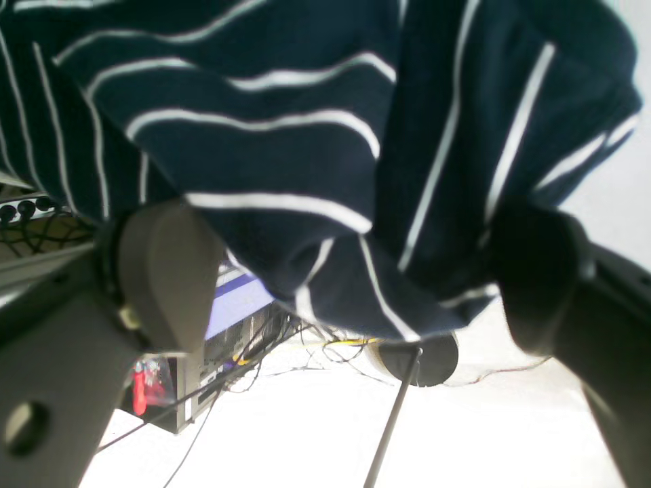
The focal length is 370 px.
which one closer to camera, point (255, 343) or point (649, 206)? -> point (649, 206)
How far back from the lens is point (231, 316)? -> approximately 40.8 centimeters
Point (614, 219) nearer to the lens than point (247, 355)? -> yes
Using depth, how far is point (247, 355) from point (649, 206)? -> approximately 85.2 centimeters
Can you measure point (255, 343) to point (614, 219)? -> approximately 84.6 centimeters
